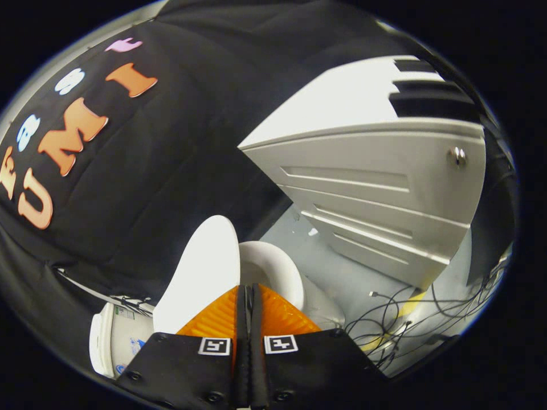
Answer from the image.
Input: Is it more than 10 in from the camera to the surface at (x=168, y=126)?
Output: Yes.
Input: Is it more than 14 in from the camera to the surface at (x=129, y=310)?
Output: Yes.
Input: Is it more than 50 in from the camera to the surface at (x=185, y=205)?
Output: No.
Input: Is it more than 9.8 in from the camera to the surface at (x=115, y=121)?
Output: Yes.
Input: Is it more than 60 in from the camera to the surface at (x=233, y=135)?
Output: No.
